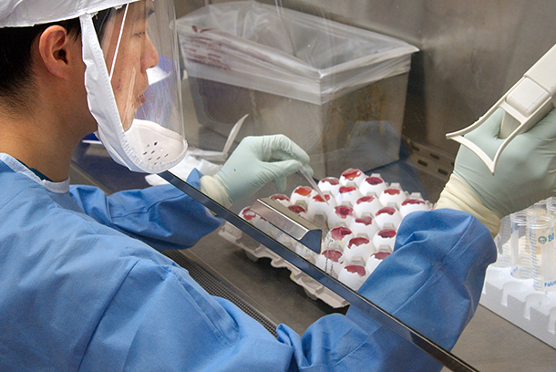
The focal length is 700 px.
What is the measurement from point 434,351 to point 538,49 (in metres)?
0.51

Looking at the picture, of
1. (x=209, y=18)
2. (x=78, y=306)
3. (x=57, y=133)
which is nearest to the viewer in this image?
(x=78, y=306)

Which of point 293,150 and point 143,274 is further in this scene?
point 293,150

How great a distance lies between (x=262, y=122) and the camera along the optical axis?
4.79 feet

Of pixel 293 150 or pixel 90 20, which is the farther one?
pixel 293 150

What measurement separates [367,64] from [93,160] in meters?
1.05

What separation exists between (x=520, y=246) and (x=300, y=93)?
55 centimetres

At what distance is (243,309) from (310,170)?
1.14ft

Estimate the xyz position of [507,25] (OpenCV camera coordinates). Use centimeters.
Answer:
(39, -27, 119)

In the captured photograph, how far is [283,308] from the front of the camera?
147cm

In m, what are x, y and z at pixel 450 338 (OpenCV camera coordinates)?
(0.22, 0.19, 0.90)

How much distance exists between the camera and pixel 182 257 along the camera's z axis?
5.61 feet

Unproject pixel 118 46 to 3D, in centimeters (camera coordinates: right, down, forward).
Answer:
(-25, -22, 111)

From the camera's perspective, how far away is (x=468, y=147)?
1.05 m

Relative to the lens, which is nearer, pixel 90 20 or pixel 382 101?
pixel 90 20

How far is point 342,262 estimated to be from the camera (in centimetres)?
112

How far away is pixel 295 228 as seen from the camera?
46.7 inches

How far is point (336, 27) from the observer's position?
4.66ft

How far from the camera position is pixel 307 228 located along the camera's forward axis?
1181mm

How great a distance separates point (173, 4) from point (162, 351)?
82cm

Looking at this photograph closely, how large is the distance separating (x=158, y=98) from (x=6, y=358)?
562mm

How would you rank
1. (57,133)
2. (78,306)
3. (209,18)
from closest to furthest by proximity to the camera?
(78,306) → (57,133) → (209,18)

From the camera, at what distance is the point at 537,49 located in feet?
3.58
